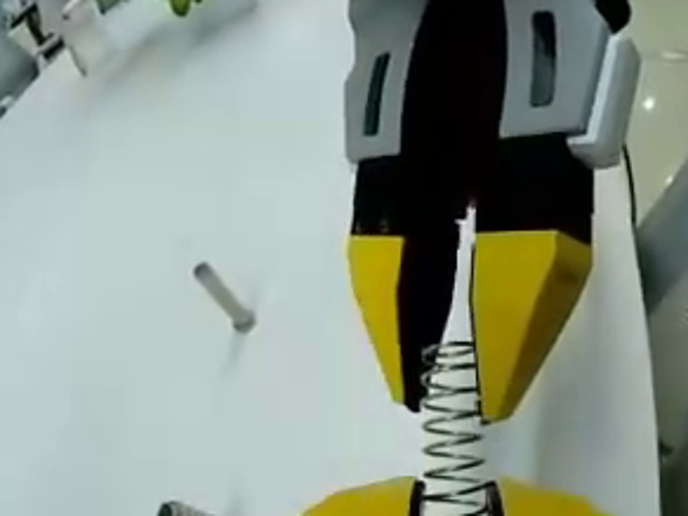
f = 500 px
Query: What's the depth of the surface at (x=672, y=406) in this frame? Roughly is fine. Don't use digits.
Result: two hundred forty-two millimetres
Query: What's the depth of the surface at (x=364, y=276) in this frame? Roughly is fine. Don't use digits.
Result: one hundred thirty-six millimetres
Query: What's the depth of the surface at (x=441, y=392) in this frame? Roughly is fine. Don't use digits.
Result: one hundred twenty-one millimetres
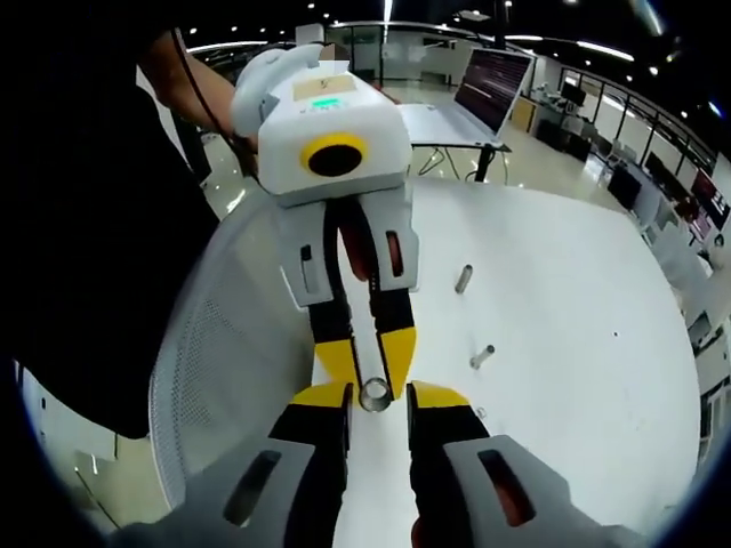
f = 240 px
Query: What's the depth of the surface at (x=192, y=355) in this frame? Roughly is fine. Don't use digits.
Result: one hundred ninety-five millimetres
Query: What's the depth of the surface at (x=227, y=202) in this frame? Roughly is fine. Don't use digits.
Result: one thousand nine hundred nine millimetres
Query: What's the depth of the surface at (x=573, y=249) in this frame? Roughly is fine. Don't use digits.
Result: four hundred forty-three millimetres
